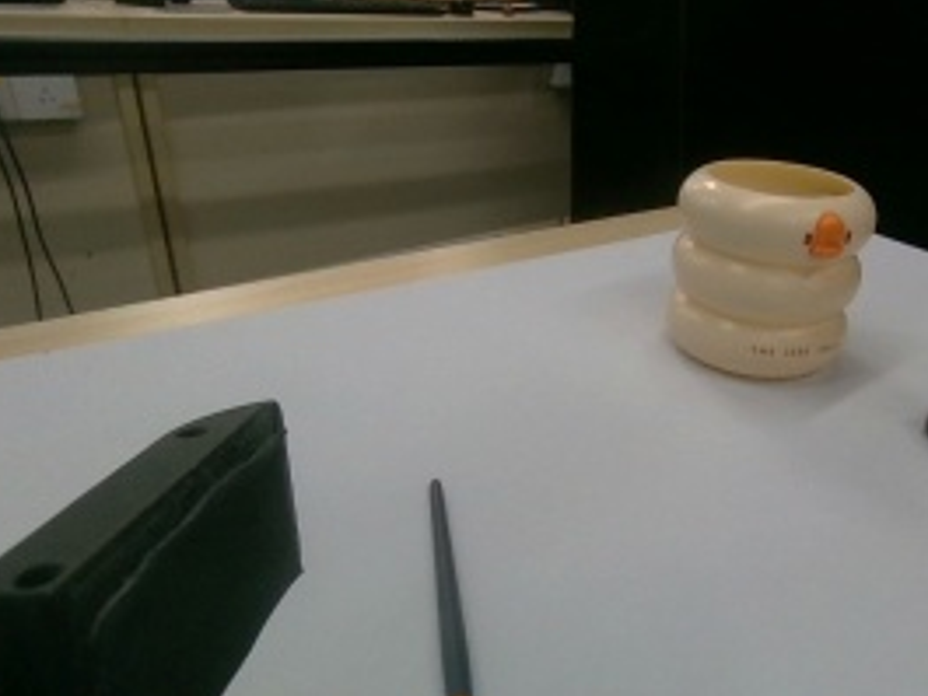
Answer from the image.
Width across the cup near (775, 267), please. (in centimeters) 9.5 centimeters
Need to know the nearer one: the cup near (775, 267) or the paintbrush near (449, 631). The paintbrush
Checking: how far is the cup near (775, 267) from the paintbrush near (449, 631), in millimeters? 238 millimeters
